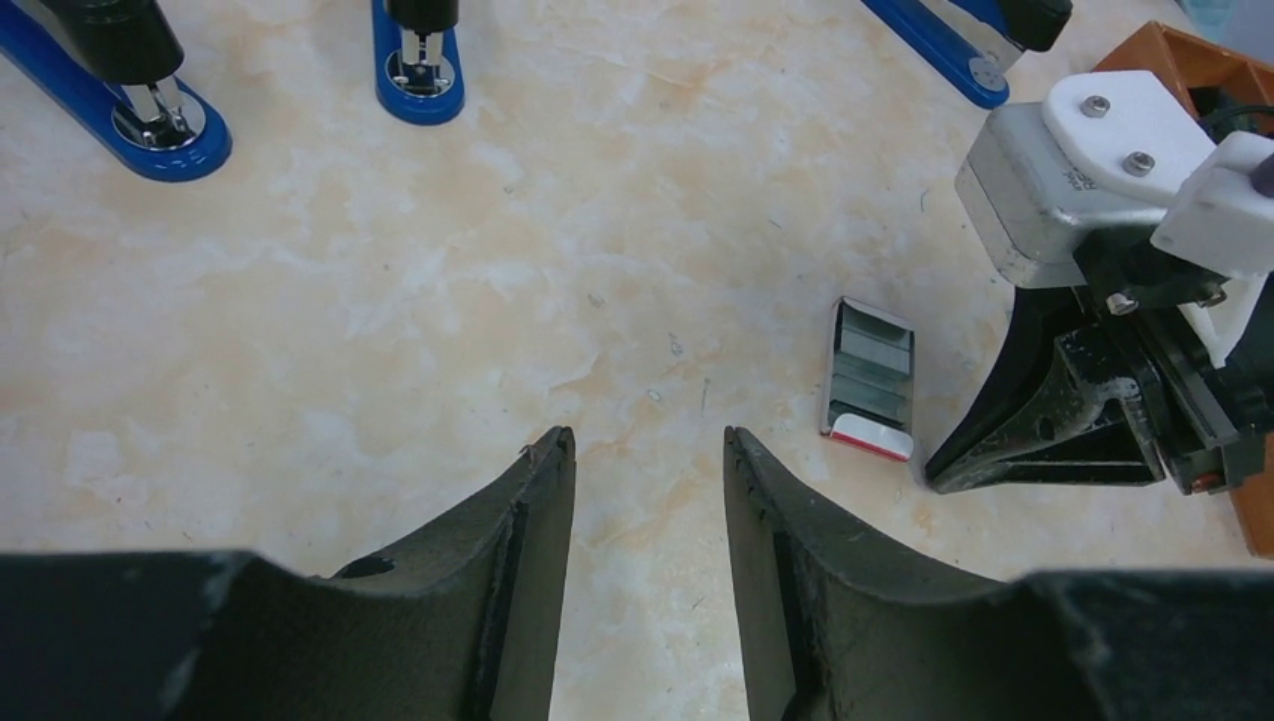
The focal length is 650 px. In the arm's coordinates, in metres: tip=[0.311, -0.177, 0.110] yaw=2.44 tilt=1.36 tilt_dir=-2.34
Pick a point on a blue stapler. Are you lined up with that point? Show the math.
Blue stapler: at (971, 36)
Where the gripper would land, going straight down: (575, 534)
Gap right in the picture: about 0.229 m
Gap up in the picture: about 0.314 m
Picture right, in the arm's axes = (cos(yaw), sin(yaw)) = (cos(2.44), sin(2.44)) = (-0.764, 0.645)
Picture up, in the arm's axes = (-sin(yaw), cos(yaw)) = (-0.645, -0.764)
Move = gap right * picture right + gap up * picture up = 0.229 * (-0.764, 0.645) + 0.314 * (-0.645, -0.764) = (-0.377, -0.092) m
Target = tip + move = (0.311, -0.177) + (-0.377, -0.092) = (-0.066, -0.269) m
Distance to move = sqrt((-0.377)^2 + (-0.092)^2) = 0.388 m
Lined up (within 0.02 m)? 0.388 >= 0.02, so no
